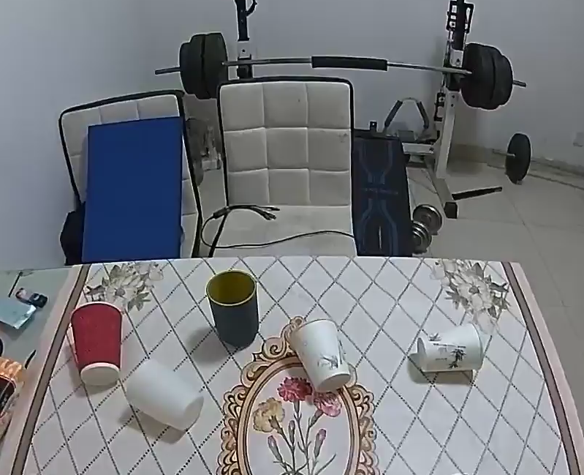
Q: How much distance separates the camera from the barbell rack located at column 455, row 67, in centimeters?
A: 204.1
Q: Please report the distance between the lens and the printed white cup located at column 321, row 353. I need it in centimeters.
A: 62.4
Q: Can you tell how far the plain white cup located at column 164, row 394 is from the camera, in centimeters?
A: 56.8
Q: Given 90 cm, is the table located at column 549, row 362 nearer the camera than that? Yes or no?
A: Yes.
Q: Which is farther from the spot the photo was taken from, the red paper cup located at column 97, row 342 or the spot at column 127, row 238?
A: spot at column 127, row 238
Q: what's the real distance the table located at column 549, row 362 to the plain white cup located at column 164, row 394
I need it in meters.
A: 0.639
